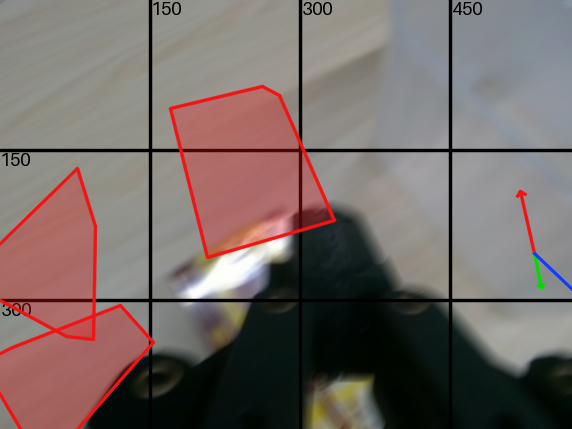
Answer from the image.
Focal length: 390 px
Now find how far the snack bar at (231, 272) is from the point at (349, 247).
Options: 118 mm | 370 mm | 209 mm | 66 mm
118 mm

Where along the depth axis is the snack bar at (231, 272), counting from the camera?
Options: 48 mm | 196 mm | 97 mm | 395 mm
196 mm

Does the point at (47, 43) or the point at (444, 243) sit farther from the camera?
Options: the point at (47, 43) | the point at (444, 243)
the point at (47, 43)

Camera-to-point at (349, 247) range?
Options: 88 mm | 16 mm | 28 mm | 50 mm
88 mm

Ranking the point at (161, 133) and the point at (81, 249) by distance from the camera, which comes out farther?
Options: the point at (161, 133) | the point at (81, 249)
the point at (161, 133)

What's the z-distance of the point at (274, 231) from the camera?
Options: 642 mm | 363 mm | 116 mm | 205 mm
205 mm

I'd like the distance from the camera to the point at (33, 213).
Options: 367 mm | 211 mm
211 mm

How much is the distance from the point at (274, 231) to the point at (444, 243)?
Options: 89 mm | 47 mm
89 mm

